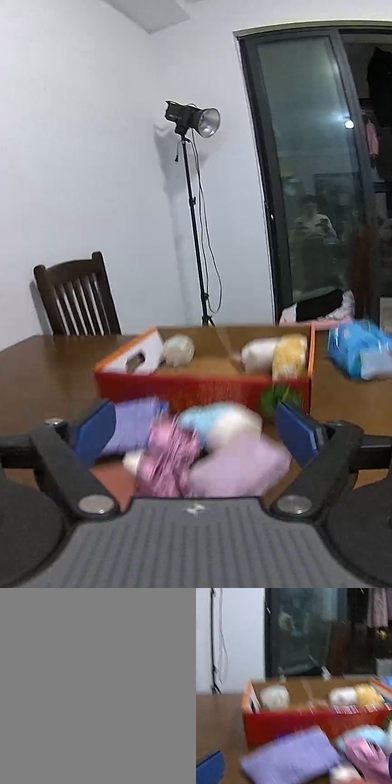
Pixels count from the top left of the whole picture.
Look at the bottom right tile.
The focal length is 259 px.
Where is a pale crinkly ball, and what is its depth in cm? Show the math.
Location: (275, 697)
Edge pixels: (260, 699), (289, 695)
Apparent span = sqrt((289 - 260)**2 + (699 - 695)**2) = 29 px
Actual span ~ 6.8 cm
Depth = focal length * actual span / apparent span = 259 * 6.8 / 29 = 60.7 cm
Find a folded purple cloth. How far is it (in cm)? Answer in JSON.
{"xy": [291, 766], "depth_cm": 33.4}
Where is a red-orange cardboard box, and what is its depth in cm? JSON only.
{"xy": [326, 723], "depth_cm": 43.8}
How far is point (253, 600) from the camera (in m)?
1.834
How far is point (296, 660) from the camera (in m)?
2.193
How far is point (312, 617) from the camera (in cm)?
210.3
